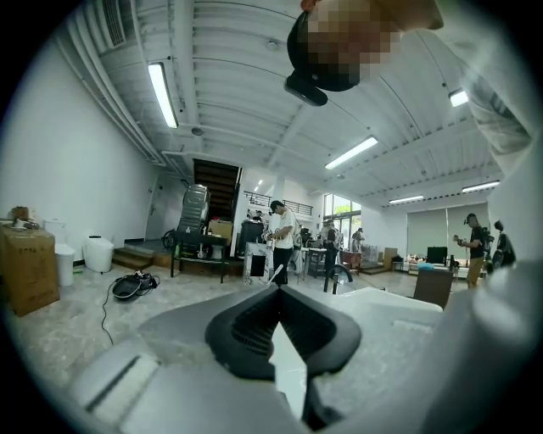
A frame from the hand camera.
From this vantage point, how far off is pixel x=366, y=250, in metres?
Somewhere near 4.95 metres.
From this vantage point, how far off is pixel x=349, y=133, in metres?
Somewhere near 1.73 metres.
From this vantage point, how far off is pixel x=180, y=136, in metres?
Somewhere near 2.06 metres.
From this vantage point, how far off is pixel x=238, y=231, in metres?
Somewhere near 3.17 metres.
